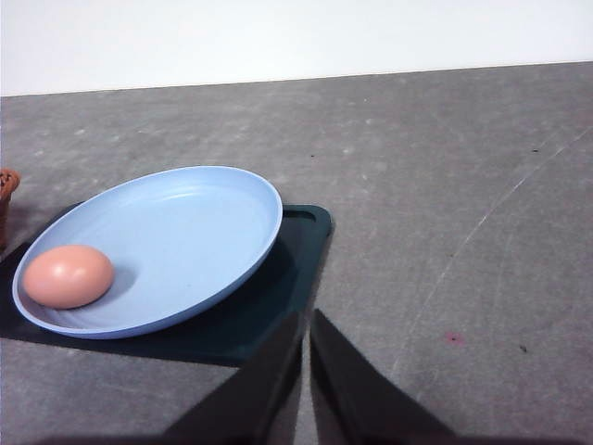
[request] For my depth test, please say which of the point at (x=165, y=405) and the point at (x=322, y=282) is the farther object.
[reply] The point at (x=322, y=282).
[request] Find the distance between the point at (x=419, y=414) and the camera.
[reply] Approx. 2.8in.
[request] How far back from the lens is the point at (x=416, y=428)?
[reply] Approx. 2.6in.
[request] Determine whether the point at (x=384, y=32) is positioned at a distance of less than 10in from the camera.
[reply] No.
[request] Could you estimate how far the point at (x=511, y=382) is from the camera?
[reply] Approx. 8.7in.
[request] what is distance of the point at (x=432, y=228) to the camera
[reply] Approx. 13.2in.
[request] what is distance between the point at (x=322, y=282) and the point at (x=432, y=228)
[reply] Approx. 4.1in.
[request] I'd like to know the distance between the point at (x=419, y=414) and the point at (x=384, y=32).
[reply] Approx. 26.1in.
